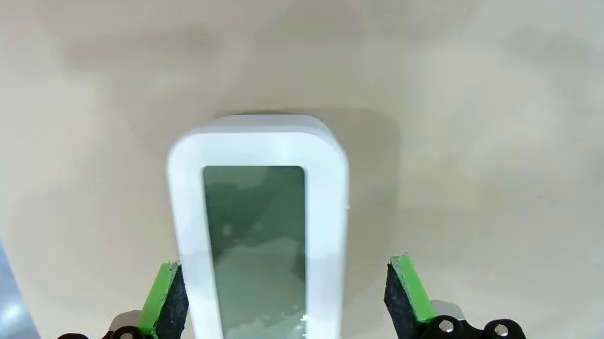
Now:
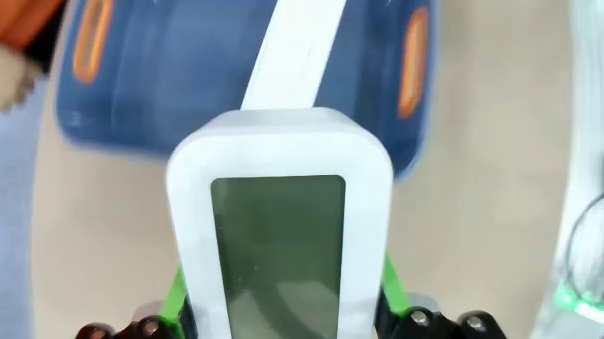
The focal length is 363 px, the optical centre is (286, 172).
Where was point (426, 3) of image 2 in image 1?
out of view
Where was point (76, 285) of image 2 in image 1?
[43, 179]
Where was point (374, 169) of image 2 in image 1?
moved
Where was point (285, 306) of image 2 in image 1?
moved
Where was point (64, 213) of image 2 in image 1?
[7, 61]
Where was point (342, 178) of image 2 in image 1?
moved
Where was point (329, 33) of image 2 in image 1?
out of view
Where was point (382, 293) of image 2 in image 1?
on the gripper
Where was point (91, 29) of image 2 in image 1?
out of view
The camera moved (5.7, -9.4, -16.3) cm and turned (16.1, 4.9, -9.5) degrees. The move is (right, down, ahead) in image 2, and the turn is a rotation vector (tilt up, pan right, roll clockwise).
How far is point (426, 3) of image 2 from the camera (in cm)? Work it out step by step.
Same point in image 1: out of view, so can't triangulate
Estimated depth ≈ 23.8 cm
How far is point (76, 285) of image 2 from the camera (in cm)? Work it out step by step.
Same point in image 1: (43, 179)
Lens distortion: too large to triangulate
Estimated depth ≈ 33.7 cm
